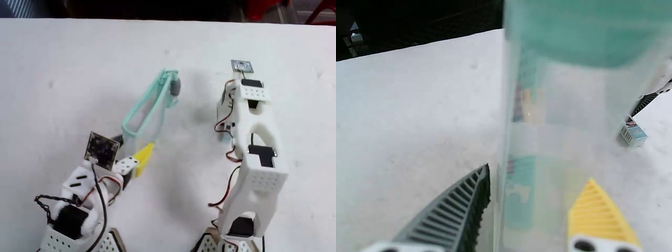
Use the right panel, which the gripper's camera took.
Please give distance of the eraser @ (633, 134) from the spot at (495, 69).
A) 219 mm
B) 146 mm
A)
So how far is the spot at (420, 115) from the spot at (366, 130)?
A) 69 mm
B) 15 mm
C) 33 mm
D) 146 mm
A)
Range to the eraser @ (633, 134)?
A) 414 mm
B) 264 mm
B)
